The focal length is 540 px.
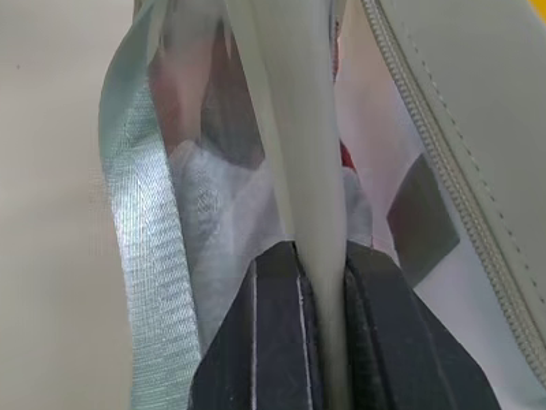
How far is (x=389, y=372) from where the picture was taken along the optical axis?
6.1 centimetres

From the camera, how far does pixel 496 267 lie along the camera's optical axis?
9.0 cm

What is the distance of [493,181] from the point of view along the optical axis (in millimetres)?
97

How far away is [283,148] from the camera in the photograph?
8.8 centimetres

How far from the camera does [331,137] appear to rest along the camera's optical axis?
86 millimetres

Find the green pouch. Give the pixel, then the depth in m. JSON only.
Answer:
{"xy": [470, 167], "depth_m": 0.098}

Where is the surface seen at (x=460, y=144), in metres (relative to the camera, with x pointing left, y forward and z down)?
(-0.034, 0.100, -0.011)

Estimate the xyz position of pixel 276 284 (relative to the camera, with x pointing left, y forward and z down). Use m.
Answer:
(0.000, 0.072, 0.011)

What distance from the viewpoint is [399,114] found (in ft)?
0.375

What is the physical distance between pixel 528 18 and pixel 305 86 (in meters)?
0.055

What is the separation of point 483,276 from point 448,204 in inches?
0.72

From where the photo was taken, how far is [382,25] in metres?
0.110

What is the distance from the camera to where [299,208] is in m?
0.083

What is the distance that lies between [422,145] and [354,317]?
0.052 metres

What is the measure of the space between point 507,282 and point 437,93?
0.124 feet
